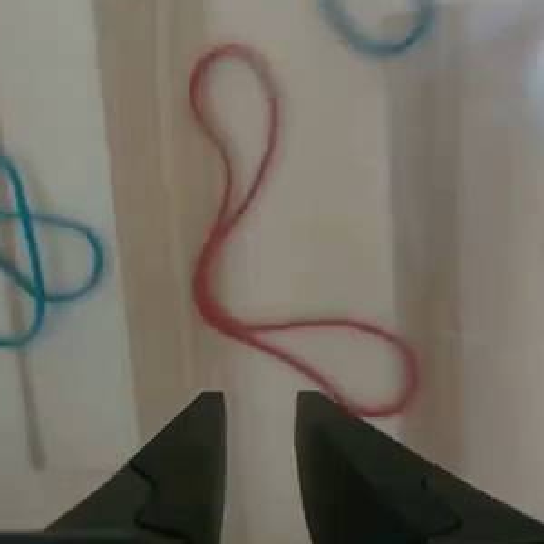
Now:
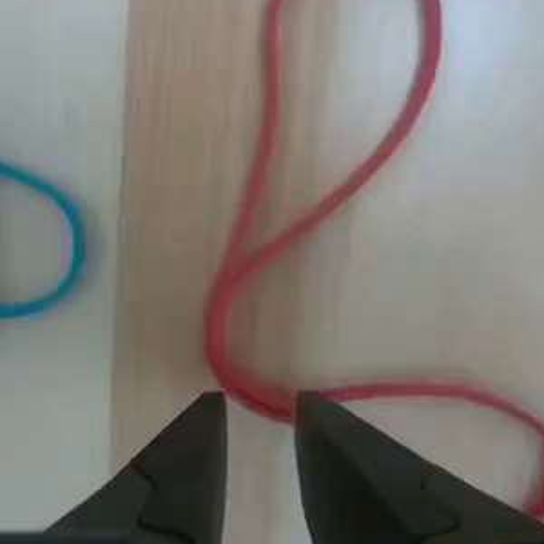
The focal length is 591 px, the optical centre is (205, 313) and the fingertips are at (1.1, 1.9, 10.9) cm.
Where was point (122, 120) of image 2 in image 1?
[111, 184]
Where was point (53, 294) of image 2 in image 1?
[89, 285]
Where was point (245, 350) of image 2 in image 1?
[219, 298]
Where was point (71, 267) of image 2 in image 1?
[95, 268]
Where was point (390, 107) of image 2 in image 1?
[258, 154]
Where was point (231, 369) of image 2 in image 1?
[212, 311]
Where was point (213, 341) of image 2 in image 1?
[199, 294]
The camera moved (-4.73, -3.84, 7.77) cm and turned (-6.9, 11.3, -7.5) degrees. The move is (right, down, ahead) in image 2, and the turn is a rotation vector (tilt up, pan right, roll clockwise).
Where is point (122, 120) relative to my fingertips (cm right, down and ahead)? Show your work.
In image 1: (111, 184)
Lens distortion: small
Without the rotation = (111, 184) rotated by (6.9, -11.3, 7.5) degrees = (5, 78)
Shift in x = 5 - 122 = -117 px
Pixels from centre = 5 - 205 = -200 px
Depth = (focal length * move right - pixels from centre * move ahead) / shift = (591 * (-4.73) - (-200) * 7.77) / (-117) = (-2795.43 - (-1554)) / (-117) = -1241.43 / (-117) = 10.6 cm
Right of the camera = (x - centre x) * depth / focal length = (122 - 205) * 10.6 / 591 = -1.5 cm
Down from the camera = (y - centre y) * depth / focal length = (120 - 313) * 10.6 / 591 = -3.5 cm
Offset = (right, down, depth) - fingertips = (-1.5, -3.5, 10.6) - (1.1, 1.9, 10.9) = (-2.6, -5.4, -0.3) cm
Between the fingers? no
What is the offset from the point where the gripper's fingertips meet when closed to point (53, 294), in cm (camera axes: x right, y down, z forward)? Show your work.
In image 1: (89, 285)
Lens distortion: small
Without the rotation = (89, 285) rotated by (6.9, -11.3, 7.5) degrees = (-31, 185)
Shift in y = 185 - 294 = -109 px
Pixels from centre = 185 - 313 = -128 px
Depth = (focal length * move down - pixels from centre * move ahead) / shift = (591 * (-3.84) - (-128) * 7.77) / (-109) = (-2269.44 - (-994.56)) / (-109) = -1274.88 / (-109) = 11.7 cm
Right of the camera = (x - centre x) * depth / focal length = (53 - 205) * 11.7 / 591 = -3.0 cm
Down from the camera = (y - centre y) * depth / focal length = (294 - 313) * 11.7 / 591 = -0.4 cm
Offset = (right, down, depth) - fingertips = (-3.0, -0.4, 11.7) - (1.1, 1.9, 10.9) = (-4.1, -2.3, 0.8) cm
Between the fingers? no
